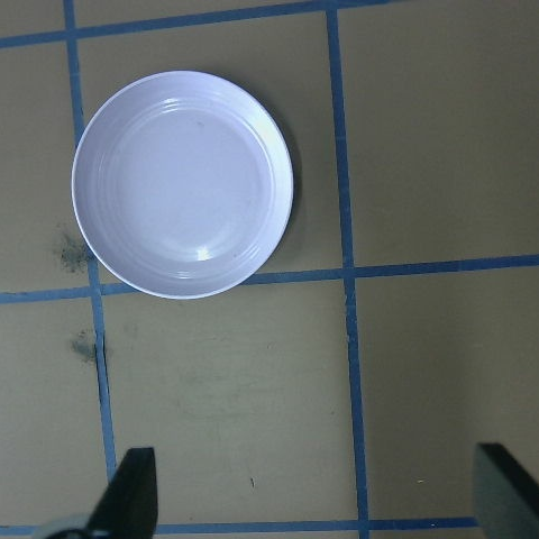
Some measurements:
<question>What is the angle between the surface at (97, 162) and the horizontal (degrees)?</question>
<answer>37</answer>
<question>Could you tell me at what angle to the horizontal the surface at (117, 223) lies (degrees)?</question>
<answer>23</answer>
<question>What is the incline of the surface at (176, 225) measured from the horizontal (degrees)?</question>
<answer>1</answer>
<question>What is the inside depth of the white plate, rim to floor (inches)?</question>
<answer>0.9</answer>
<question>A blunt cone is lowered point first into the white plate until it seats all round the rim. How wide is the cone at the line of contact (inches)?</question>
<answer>7.4</answer>
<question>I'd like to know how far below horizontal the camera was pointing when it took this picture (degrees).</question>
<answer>83</answer>
